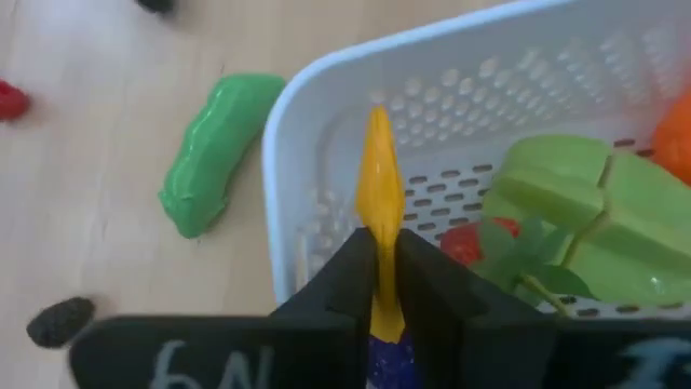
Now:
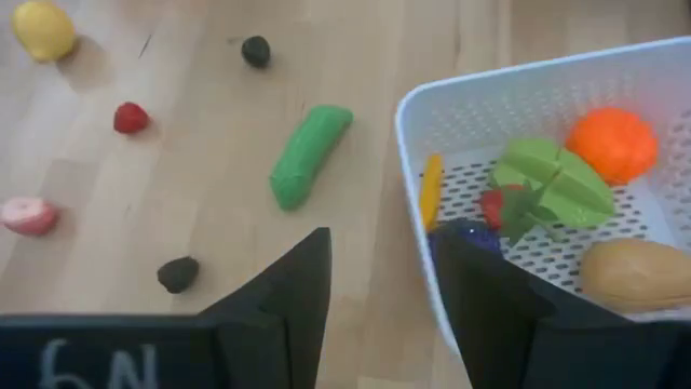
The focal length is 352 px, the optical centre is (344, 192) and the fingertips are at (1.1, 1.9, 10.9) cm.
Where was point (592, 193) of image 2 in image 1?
[678, 256]
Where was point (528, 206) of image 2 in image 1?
[529, 265]
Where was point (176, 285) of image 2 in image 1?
[53, 336]
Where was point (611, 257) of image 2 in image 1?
out of view
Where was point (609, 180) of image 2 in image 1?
out of view
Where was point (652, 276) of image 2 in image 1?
out of view
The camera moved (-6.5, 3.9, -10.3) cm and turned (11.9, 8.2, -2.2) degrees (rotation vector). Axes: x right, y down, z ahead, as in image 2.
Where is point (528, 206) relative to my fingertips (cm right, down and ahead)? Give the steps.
Match in image 1: (529, 265)
Lens distortion: small
Without the rotation = (529, 265) rotated by (-11.9, -8.2, 2.2) degrees = (474, 345)
Parallax in y = 345 − 206 = 139 px
Pixels from centre = 345 − 192 = 153 px
Depth = (focal length × move down − pixels from centre × move ahead) / parallax = (352 × 3.9 − 153 × (-10.3)) / 139 = (1372.8 − (-1575.9)) / 139 = 2948.7 / 139 = 21.2 cm
Right of the camera = (x − centre x) × depth / focal length = (528 − 344) × 21.2 / 352 = 11.1 cm
Down from the camera = (y − centre y) × depth / focal length = (206 − 192) × 21.2 / 352 = 0.8 cm
Offset = (right, down, depth) − fingertips = (11.1, 0.8, 21.2) − (1.1, 1.9, 10.9) = (10.0, -1.1, 10.3) cm
Would the fingertips close on that exact spot? no
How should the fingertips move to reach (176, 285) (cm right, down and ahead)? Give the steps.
Match in image 1: (53, 336)
Lens distortion: small
Without the rotation = (53, 336) rotated by (-11.9, -8.2, 2.2) degrees = (-101, 448)
Parallax in x = -101 − 176 = -277 px
Pixels from centre = -101 − 344 = -445 px
Depth = (focal length × move right − pixels from centre × move ahead) / parallax = (352 × (-6.5) − (-445) × (-10.3)) / (-277) = (-2288 − 4583.5) / (-277) = -6871.5 / (-277) = 24.8 cm
Right of the camera = (x − centre x) × depth / focal length = (176 − 344) × 24.8 / 352 = -11.8 cm
Down from the camera = (y − centre y) × depth / focal length = (285 − 192) × 24.8 / 352 = 6.6 cm
Offset = (right, down, depth) − fingertips = (-11.8, 6.6, 24.8) − (1.1, 1.9, 10.9) = (-12.9, 4.7, 13.9) cm
Would the fingertips close on that exact spot? no
